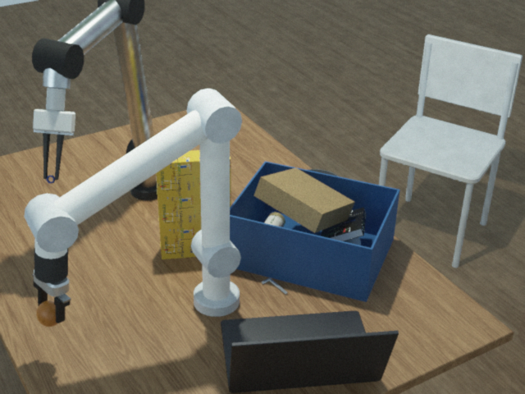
pixel (317, 320) vs the laptop at (303, 353) farther:
pixel (317, 320)
camera-to-box at (304, 199) distance:
7.1ft
lens-to-pixel (48, 114) distance:
6.6ft
the book at (348, 226) camera distance:
7.3ft
distance the box at (304, 199) to the laptop at (303, 353):
1.7ft
far object pixel (404, 224) vs pixel (319, 204):
pixel (404, 224)
